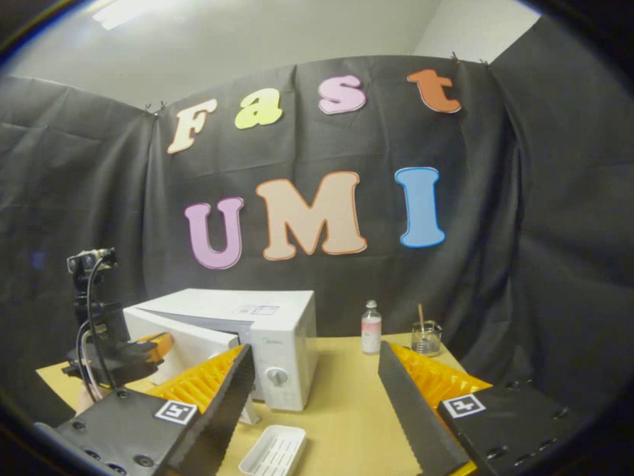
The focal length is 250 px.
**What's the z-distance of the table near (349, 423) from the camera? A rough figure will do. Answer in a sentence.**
The camera sees the table near (349, 423) at a depth of 0.35 meters.

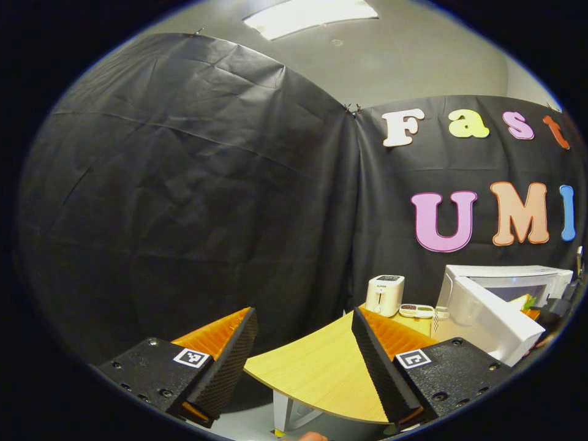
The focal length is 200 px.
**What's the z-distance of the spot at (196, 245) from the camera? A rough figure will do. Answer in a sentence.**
The camera sees the spot at (196, 245) at a depth of 0.43 meters.

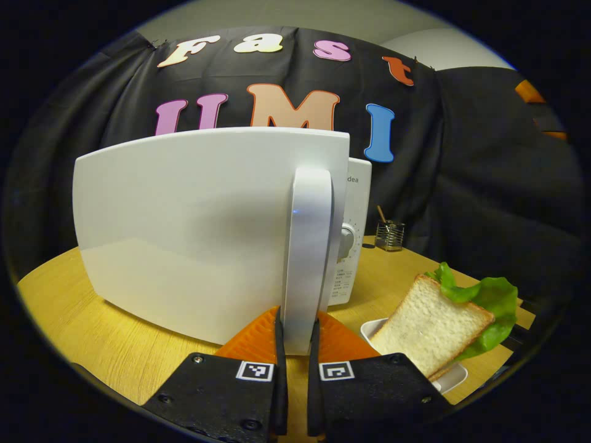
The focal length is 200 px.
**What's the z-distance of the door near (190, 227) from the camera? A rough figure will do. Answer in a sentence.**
The camera sees the door near (190, 227) at a depth of 0.11 meters.

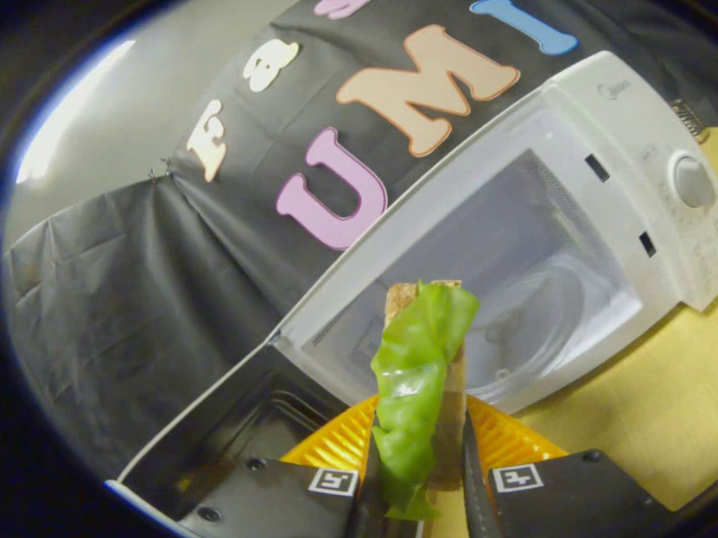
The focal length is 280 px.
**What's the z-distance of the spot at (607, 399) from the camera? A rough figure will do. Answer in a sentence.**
The camera sees the spot at (607, 399) at a depth of 0.14 meters.

